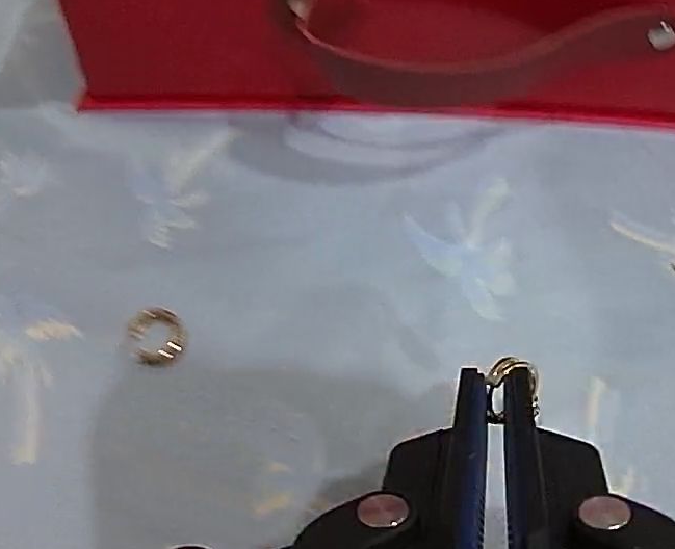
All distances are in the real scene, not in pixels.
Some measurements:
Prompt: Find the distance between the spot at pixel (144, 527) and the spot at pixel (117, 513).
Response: 0.9 cm.

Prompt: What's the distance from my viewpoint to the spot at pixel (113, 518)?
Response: 16.7 cm.

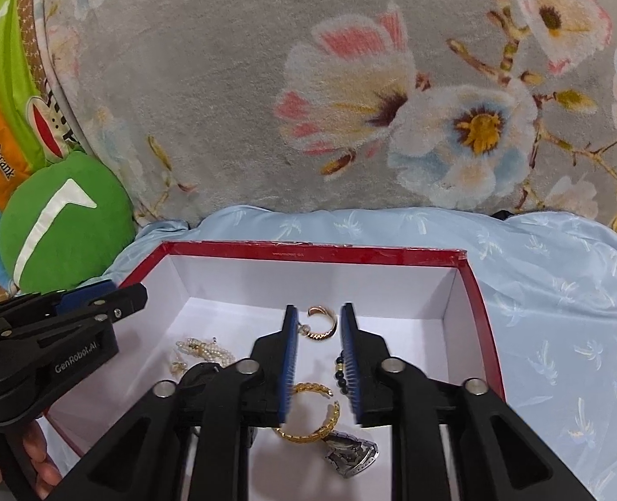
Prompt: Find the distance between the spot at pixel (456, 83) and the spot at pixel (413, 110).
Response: 6.5 cm.

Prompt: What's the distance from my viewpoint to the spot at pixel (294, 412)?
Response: 20.4 cm.

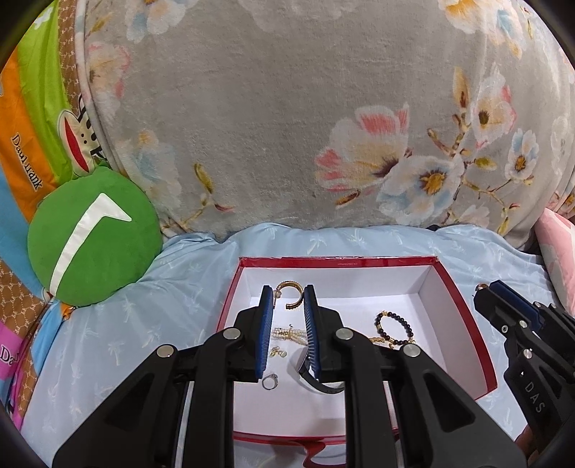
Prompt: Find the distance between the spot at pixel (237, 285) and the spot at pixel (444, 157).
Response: 45.4 cm.

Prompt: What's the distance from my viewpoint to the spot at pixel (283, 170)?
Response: 39.8 cm.

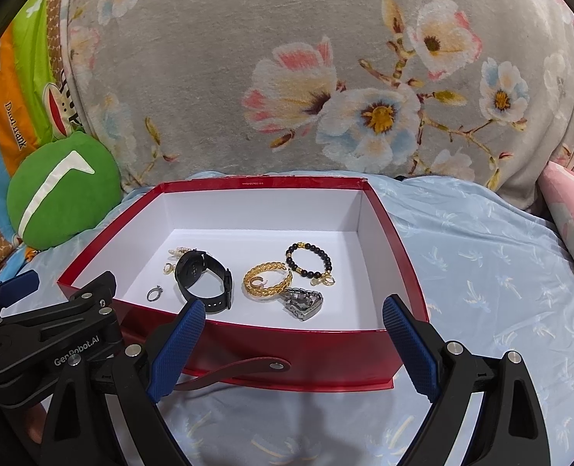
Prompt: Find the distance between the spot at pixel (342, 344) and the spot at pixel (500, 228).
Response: 45.8 cm.

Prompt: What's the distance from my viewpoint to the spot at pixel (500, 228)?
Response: 34.1 cm.

